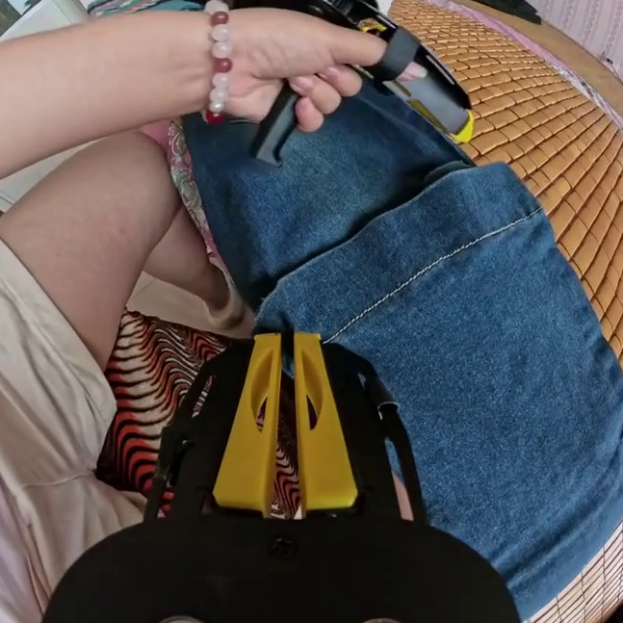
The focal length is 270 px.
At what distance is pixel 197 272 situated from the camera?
549 mm

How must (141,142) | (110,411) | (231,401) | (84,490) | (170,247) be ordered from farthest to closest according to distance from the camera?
(170,247), (141,142), (110,411), (84,490), (231,401)

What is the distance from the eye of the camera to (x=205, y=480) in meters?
0.056

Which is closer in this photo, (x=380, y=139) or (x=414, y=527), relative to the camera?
(x=414, y=527)

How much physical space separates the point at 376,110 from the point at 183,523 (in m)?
0.340

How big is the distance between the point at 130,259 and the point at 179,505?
11.91 inches

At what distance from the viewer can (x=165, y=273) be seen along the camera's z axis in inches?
18.63

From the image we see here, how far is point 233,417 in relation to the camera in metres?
0.075

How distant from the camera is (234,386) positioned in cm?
8.6

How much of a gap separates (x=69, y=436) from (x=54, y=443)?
0.021 metres

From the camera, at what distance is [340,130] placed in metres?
0.234

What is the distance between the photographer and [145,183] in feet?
0.934

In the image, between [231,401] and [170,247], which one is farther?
[170,247]

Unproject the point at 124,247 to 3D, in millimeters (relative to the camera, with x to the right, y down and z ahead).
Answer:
(-208, -76, 255)

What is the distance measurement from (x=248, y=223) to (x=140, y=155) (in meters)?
0.233

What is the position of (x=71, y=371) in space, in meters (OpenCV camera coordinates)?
(-0.213, 0.050, 0.176)

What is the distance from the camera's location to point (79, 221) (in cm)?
20.1

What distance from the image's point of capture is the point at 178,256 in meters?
0.456

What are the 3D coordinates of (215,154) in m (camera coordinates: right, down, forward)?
(-0.088, -0.153, 0.227)

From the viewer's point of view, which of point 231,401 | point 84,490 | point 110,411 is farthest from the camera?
point 110,411

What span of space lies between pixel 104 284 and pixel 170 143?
0.250m

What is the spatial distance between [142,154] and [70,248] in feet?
0.587

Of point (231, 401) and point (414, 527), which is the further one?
point (231, 401)
